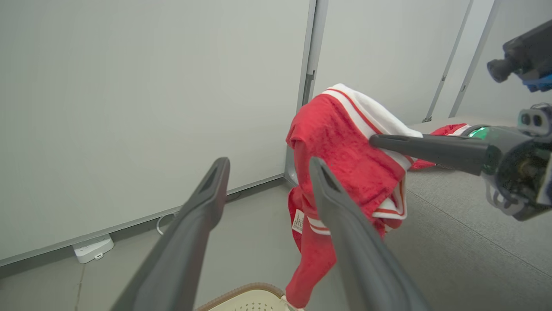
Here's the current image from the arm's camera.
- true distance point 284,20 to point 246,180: 567 millimetres
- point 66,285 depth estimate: 520 millimetres
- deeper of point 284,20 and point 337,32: point 337,32
